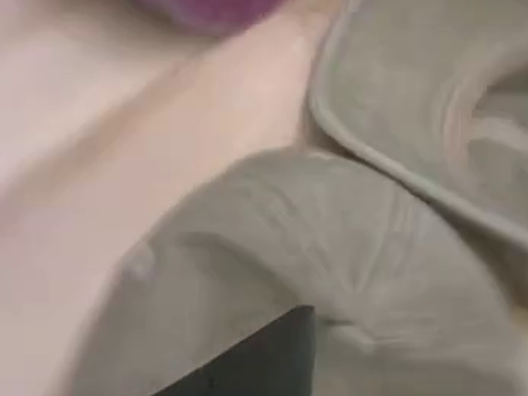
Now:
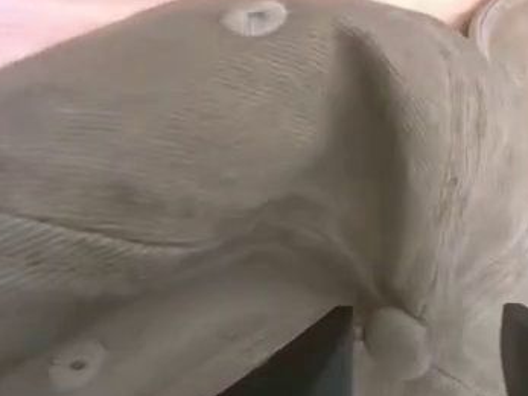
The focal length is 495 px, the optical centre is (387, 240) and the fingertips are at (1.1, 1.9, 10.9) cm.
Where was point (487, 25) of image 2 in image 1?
[320, 91]
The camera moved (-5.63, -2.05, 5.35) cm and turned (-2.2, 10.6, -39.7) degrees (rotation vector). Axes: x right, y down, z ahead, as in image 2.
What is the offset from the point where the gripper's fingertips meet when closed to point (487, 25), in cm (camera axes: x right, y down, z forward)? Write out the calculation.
Match in image 1: (320, 91)
Lens distortion: small
With the camera's turn undone = (320, 91) rotated by (2.2, -10.6, 39.7) degrees = (353, 28)
Parallax in x = 353 - 487 = -134 px
Pixels from centre = 353 - 387 = -34 px
Depth = (focal length * move right - pixels from centre * move ahead) / parallax = (495 * (-5.63) - (-34) * 5.35) / (-134) = (-2786.85 - (-181.9)) / (-134) = -2604.95 / (-134) = 19.4 cm
Right of the camera = (x - centre x) * depth / focal length = (487 - 387) * 19.4 / 495 = 3.9 cm
Down from the camera = (y - centre y) * depth / focal length = (25 - 240) * 19.4 / 495 = -8.4 cm
From the fingertips = (right, down, depth) - fingertips = (3.9, -8.4, 19.4) - (1.1, 1.9, 10.9) = (2.8, -10.3, 8.5) cm
Between the fingers? no
